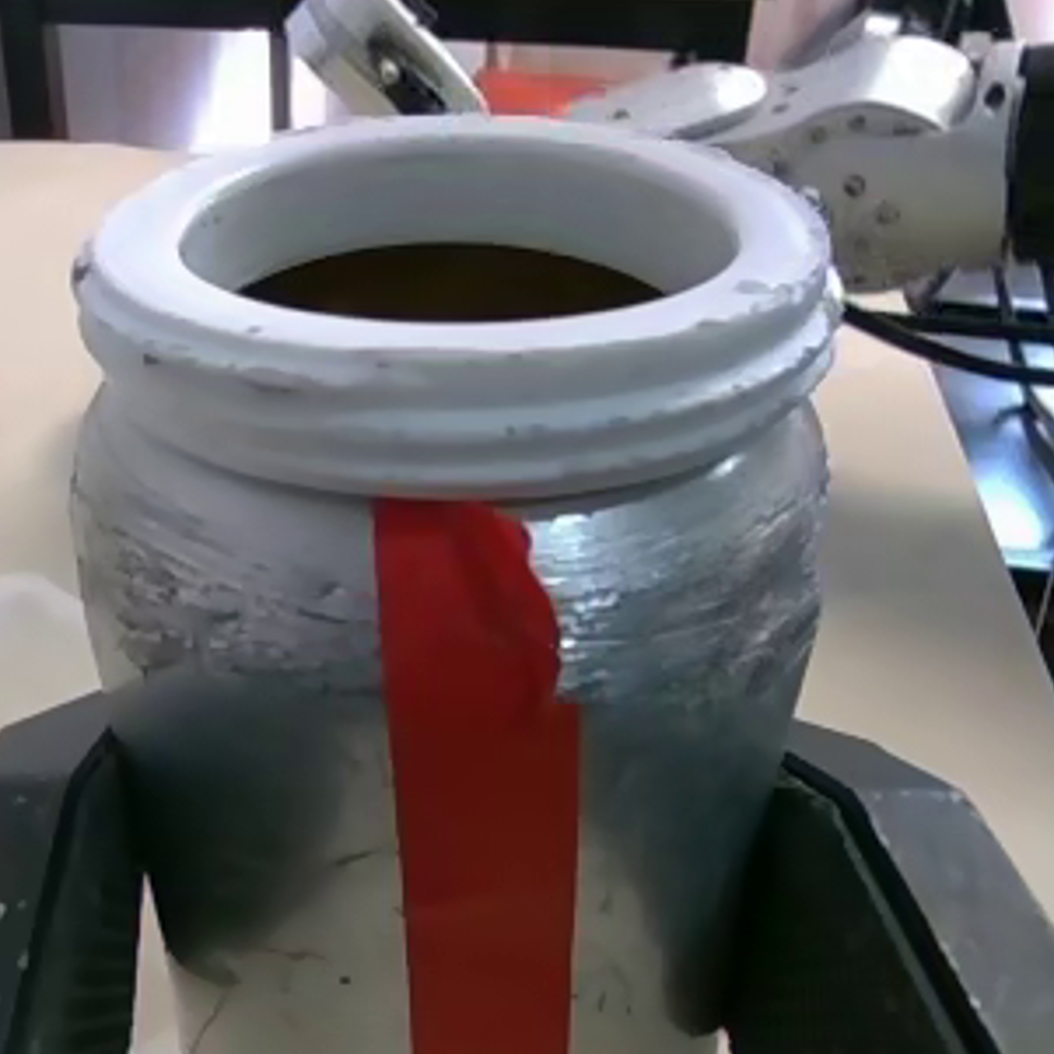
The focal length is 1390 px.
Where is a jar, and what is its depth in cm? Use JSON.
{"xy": [555, 323], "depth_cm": 6.6}
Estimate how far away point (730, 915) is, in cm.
8.3
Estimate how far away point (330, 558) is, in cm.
6.7
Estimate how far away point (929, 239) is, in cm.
36.5
